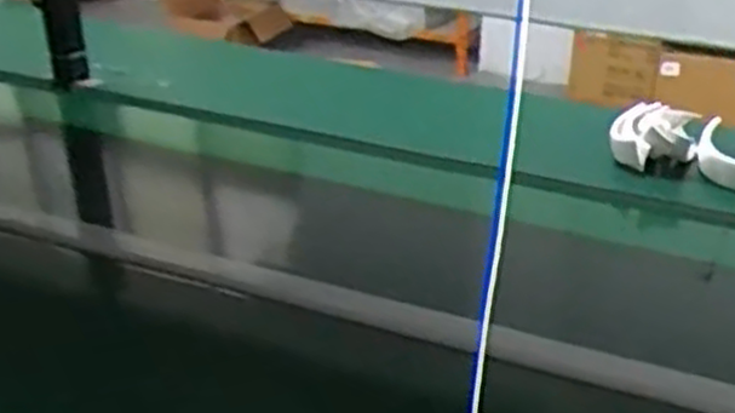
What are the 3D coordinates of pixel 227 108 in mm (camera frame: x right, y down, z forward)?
(-245, -172, 1689)

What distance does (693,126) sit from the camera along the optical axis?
1.326m

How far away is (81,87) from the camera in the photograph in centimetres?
172.0

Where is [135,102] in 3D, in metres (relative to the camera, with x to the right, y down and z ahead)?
(-0.400, -0.178, 1.679)

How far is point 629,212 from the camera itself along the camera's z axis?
1268 millimetres

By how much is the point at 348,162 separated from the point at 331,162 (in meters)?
0.033

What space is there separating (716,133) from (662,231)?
0.166m

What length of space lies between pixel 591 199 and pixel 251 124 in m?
0.596

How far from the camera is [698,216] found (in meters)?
1.185

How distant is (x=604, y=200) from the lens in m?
1.285

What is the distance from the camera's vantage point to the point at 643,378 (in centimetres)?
79.5

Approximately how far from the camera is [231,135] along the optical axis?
62.89 inches

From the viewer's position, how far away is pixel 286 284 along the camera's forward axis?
98.2cm

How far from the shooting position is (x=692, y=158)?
1.260 metres

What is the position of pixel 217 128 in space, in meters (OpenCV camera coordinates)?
(-0.250, -0.128, 1.604)

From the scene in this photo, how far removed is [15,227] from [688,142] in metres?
0.899
